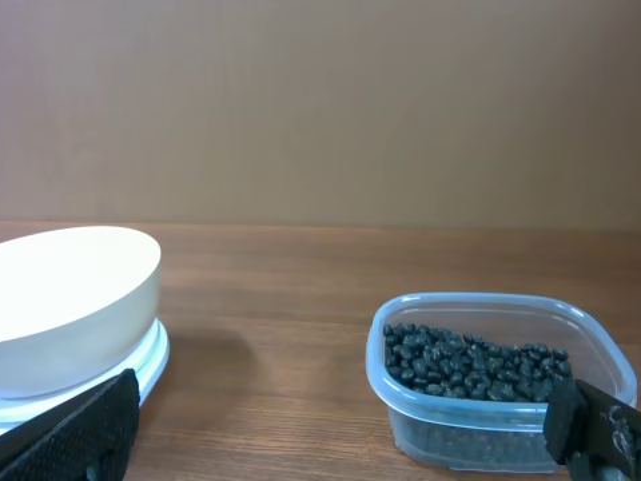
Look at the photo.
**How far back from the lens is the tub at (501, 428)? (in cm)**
Maybe 22.8cm.

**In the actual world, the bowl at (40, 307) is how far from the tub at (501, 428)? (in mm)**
It comes to 382mm.

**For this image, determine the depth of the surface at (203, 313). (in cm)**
I'd estimate 45.8cm.

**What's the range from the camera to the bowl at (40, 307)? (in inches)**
About 15.5in from the camera.

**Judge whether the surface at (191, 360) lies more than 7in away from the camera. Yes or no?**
Yes

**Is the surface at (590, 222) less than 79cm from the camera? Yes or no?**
Yes

